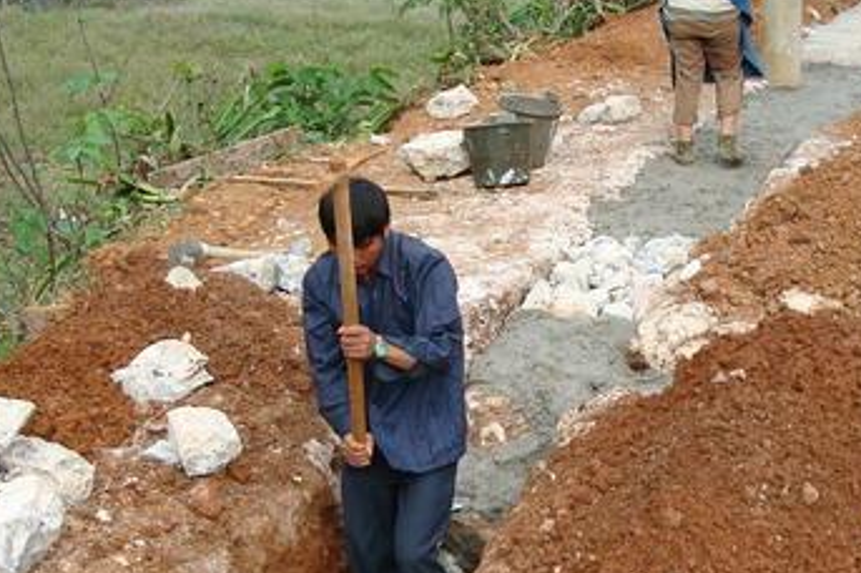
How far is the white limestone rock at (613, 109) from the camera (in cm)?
964.8
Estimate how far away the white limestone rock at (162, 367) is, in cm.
604.7
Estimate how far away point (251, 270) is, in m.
6.980
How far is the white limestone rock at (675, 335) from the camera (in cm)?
630.1
